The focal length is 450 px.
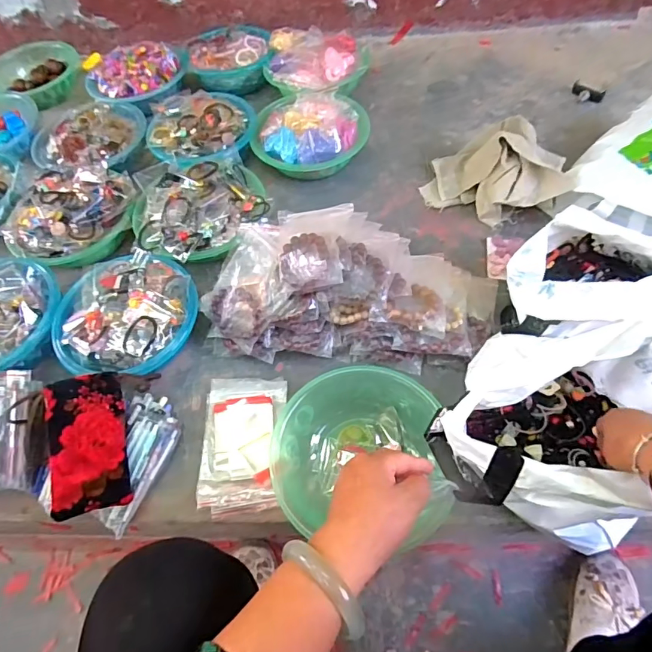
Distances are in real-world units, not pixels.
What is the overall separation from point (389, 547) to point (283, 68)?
39.36 inches

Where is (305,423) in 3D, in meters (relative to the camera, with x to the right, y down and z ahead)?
(-0.028, 0.139, 0.637)

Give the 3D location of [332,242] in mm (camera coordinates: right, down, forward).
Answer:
(10, -119, 637)

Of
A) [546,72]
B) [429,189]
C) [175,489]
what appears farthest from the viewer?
[546,72]

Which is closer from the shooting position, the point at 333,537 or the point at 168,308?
the point at 333,537

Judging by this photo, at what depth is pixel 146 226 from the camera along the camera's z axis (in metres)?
0.781

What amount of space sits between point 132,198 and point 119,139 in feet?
0.709

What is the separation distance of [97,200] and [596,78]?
1.113 meters

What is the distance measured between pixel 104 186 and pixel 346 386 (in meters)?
0.595

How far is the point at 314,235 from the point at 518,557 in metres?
0.605

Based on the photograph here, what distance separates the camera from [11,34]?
120.2 cm

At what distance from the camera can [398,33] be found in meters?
1.199

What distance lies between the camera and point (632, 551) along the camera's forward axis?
711 millimetres

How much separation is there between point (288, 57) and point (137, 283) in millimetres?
655

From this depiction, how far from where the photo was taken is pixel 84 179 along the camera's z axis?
825 mm

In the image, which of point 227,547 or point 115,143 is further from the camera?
point 115,143

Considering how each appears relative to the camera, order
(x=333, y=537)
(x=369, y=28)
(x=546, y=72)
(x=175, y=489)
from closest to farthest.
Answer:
(x=333, y=537) < (x=175, y=489) < (x=546, y=72) < (x=369, y=28)

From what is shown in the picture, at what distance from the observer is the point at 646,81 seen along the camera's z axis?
41.67 inches

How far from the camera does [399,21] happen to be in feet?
3.871

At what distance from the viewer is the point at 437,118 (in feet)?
3.300

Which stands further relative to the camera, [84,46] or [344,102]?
[84,46]

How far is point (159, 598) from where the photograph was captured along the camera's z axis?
0.324 metres

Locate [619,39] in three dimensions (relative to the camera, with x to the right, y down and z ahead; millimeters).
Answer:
(784, -764, 1197)
